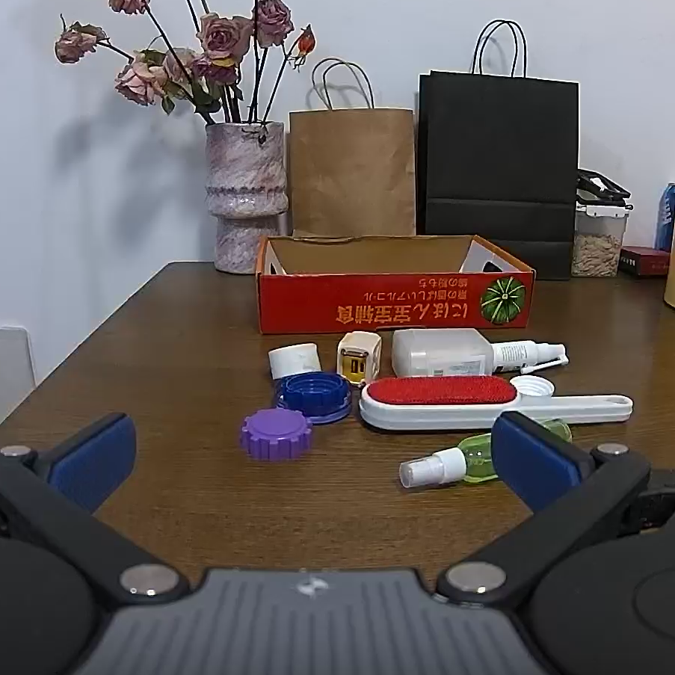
(1) Splitting the image with a vertical line between the white cap near column 444, row 466 and the blue lid near column 319, row 395, is the blue lid near column 319, row 395 in the left or right part?
Solution: Left.
(2) Where would the white cap near column 444, row 466 land, top or bottom, once the image is given a quarter-turn clockwise?
Solution: Bottom.
